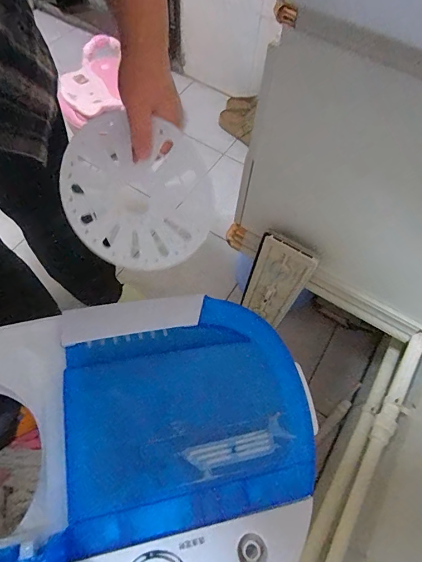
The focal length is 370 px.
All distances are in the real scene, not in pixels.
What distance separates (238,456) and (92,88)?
1185 millimetres

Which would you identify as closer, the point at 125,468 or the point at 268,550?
the point at 268,550

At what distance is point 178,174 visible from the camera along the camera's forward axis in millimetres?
405

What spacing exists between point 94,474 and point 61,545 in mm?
60

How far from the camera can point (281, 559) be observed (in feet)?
1.089

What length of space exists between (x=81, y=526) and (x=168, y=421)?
119 millimetres

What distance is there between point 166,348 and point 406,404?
0.470 m

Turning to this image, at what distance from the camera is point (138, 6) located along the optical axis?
1.111 feet

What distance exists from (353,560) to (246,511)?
31.3cm

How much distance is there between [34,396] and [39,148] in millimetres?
311

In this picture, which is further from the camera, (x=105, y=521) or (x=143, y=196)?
(x=143, y=196)

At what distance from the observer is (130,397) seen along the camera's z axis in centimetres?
40.3

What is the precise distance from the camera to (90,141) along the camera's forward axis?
1.319 ft

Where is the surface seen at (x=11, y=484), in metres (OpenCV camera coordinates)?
(-0.271, 0.277, 0.500)

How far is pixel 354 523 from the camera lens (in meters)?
0.568

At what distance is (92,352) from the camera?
16.80 inches

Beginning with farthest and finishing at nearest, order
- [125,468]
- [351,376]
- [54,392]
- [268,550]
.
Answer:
[351,376] → [54,392] → [125,468] → [268,550]

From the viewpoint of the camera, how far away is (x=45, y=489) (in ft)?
1.213

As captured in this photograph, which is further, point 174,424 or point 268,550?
point 174,424

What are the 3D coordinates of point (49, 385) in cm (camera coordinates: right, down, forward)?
(-18.1, 11.8, 41.2)

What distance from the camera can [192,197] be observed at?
41.4cm

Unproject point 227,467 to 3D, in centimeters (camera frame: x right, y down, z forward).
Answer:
(1.7, 18.8, 37.0)

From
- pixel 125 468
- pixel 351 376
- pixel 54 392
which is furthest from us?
pixel 351 376
